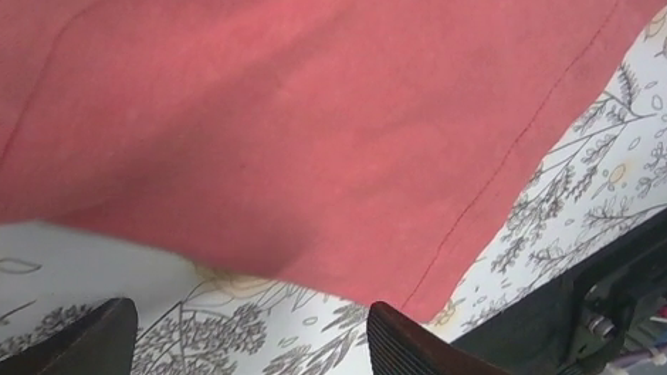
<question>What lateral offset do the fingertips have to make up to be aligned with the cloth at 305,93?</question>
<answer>Approximately 15 millimetres to the right.</answer>
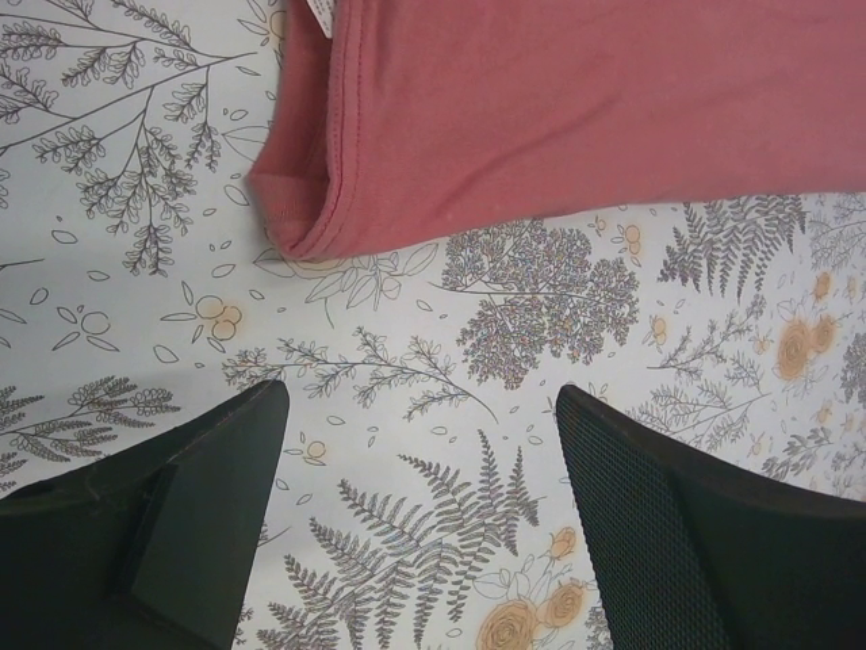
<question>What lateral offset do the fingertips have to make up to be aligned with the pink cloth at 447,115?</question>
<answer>Approximately 11 millimetres to the right.</answer>
